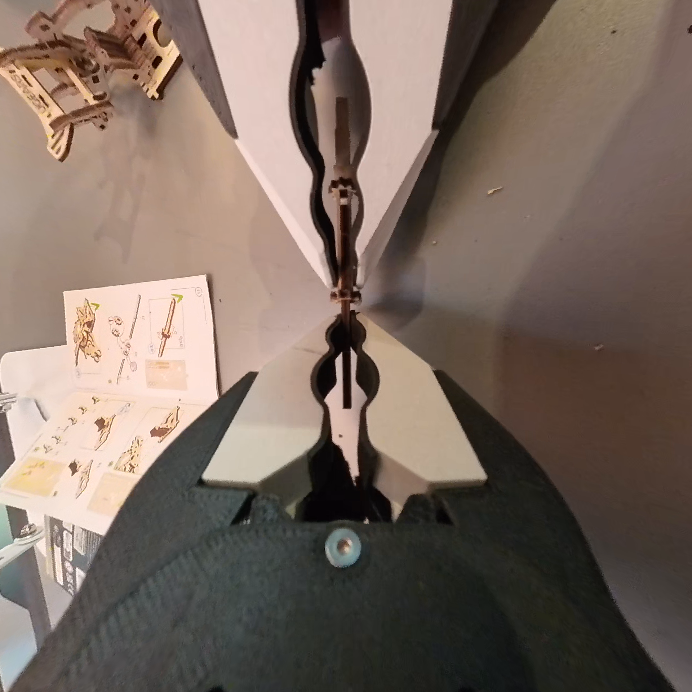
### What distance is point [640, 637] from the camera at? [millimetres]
About 129 mm.

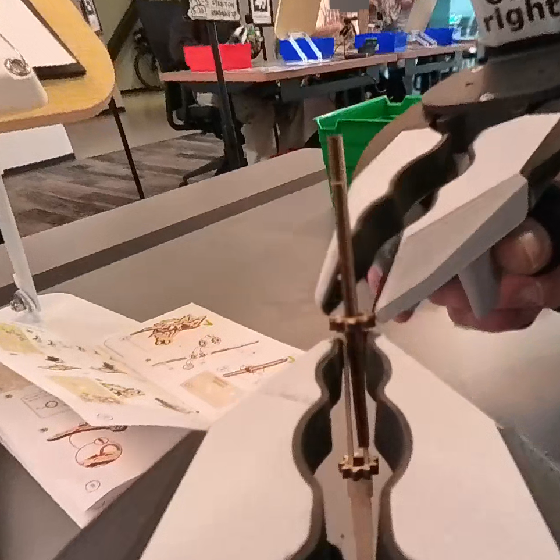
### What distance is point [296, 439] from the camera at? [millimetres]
About 88 mm.

